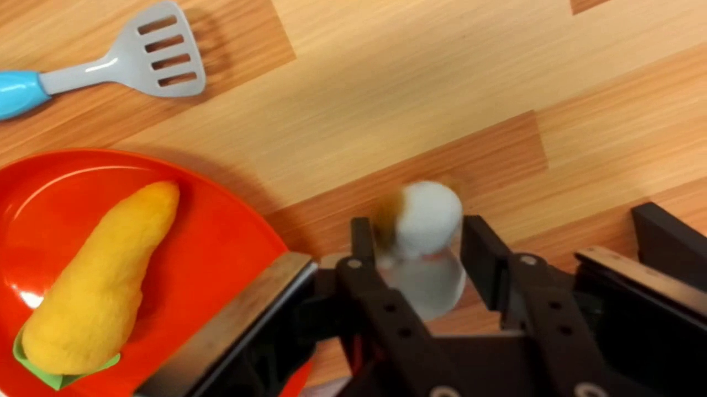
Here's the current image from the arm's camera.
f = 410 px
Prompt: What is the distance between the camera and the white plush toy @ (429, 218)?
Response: Approximately 160 millimeters

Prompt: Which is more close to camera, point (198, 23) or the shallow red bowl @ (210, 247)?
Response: Point (198, 23)

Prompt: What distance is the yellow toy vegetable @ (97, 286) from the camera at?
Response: Approximately 177 millimeters

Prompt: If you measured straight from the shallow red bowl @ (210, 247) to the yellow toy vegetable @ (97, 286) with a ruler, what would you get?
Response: Approximately 50 millimeters

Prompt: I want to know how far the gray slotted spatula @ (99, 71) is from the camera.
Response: Approximately 172 millimeters

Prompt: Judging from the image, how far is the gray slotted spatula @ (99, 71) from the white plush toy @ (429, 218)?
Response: Approximately 151 millimeters

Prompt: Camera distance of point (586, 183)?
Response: Approximately 186 millimeters

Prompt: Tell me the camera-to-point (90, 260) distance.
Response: Approximately 175 millimeters

